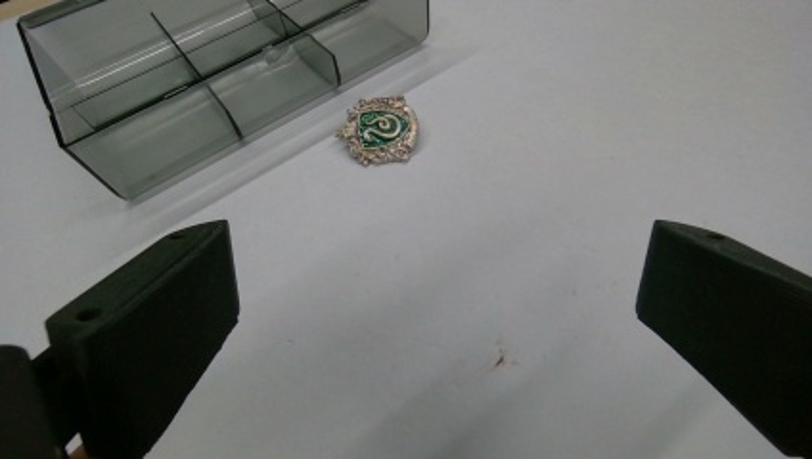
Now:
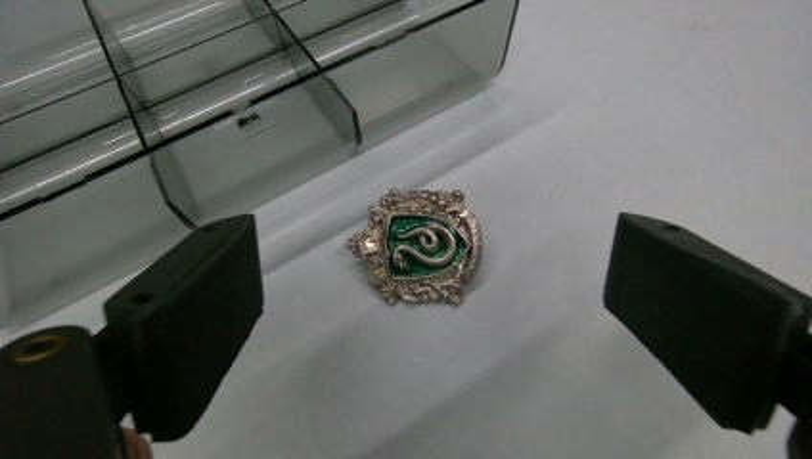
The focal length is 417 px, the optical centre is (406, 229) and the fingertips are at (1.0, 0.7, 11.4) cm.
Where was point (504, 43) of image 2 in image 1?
[426, 13]
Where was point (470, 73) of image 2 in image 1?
[408, 38]
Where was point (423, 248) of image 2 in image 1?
[382, 129]
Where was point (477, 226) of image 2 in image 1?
[414, 115]
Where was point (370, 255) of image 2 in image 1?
[350, 138]
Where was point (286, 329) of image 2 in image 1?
[302, 189]
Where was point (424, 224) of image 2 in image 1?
[381, 115]
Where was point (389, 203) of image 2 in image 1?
[359, 106]
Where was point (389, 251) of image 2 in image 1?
[361, 133]
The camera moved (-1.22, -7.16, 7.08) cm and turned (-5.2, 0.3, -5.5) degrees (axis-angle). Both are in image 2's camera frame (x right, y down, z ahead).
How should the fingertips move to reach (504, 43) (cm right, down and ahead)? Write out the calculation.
In image 1: (426, 13)
Lens distortion: small
Without the rotation = (426, 13) rotated by (5.2, -0.3, 5.5) degrees = (448, -34)
Shift in y = -34 - 43 = -77 px
Pixels from centre = -34 - 229 = -263 px
Depth = (focal length * move down - pixels from centre * move ahead) / shift = (417 * (-7.16) - (-263) * 7.08) / (-77) = (-2985.72 - (-1862.04)) / (-77) = -1123.68 / (-77) = 14.6 cm
Right of the camera = (x - centre x) * depth / focal length = (504 - 406) * 14.6 / 417 = 3.4 cm
Down from the camera = (y - centre y) * depth / focal length = (43 - 229) * 14.6 / 417 = -6.5 cm
Offset = (right, down, depth) - fingertips = (3.4, -6.5, 14.6) - (1.0, 0.7, 11.4) = (2.4, -7.2, 3.2) cm
Is that point where the fingertips would close? no
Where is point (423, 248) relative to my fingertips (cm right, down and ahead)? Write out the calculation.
In image 1: (382, 129)
Lens distortion: small
Without the rotation = (382, 129) rotated by (5.2, -0.3, 5.5) degrees = (391, 86)
Shift in y = 86 - 248 = -162 px
Pixels from centre = 86 - 229 = -143 px
Depth = (focal length * move down - pixels from centre * move ahead) / shift = (417 * (-7.16) - (-143) * 7.08) / (-162) = (-2985.72 - (-1012.44)) / (-162) = -1973.28 / (-162) = 12.2 cm
Right of the camera = (x - centre x) * depth / focal length = (423 - 406) * 12.2 / 417 = 0.5 cm
Down from the camera = (y - centre y) * depth / focal length = (248 - 229) * 12.2 / 417 = 0.6 cm
Offset = (right, down, depth) - fingertips = (0.5, 0.6, 12.2) - (1.0, 0.7, 11.4) = (-0.5, -0.1, 0.8) cm
Is that point where the fingertips would close? maybe
